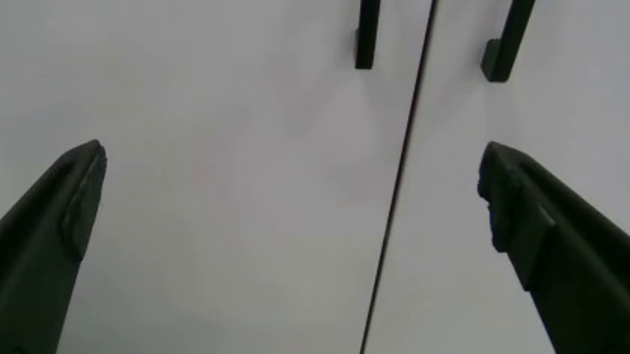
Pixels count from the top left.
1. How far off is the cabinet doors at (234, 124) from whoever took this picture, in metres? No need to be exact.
approx. 0.39m
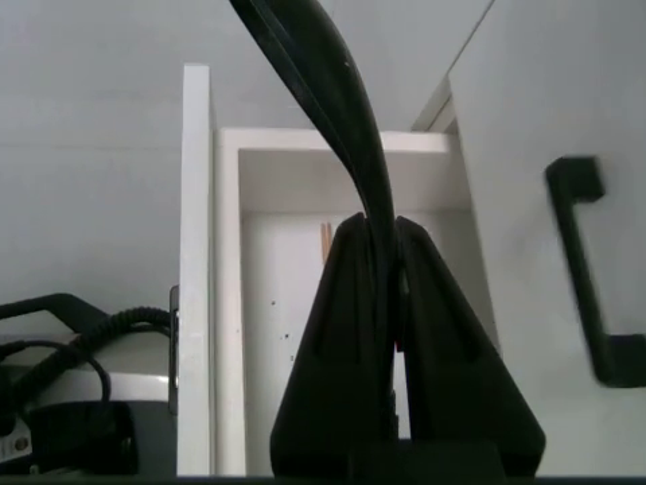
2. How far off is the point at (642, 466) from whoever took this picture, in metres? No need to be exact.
approx. 0.19m
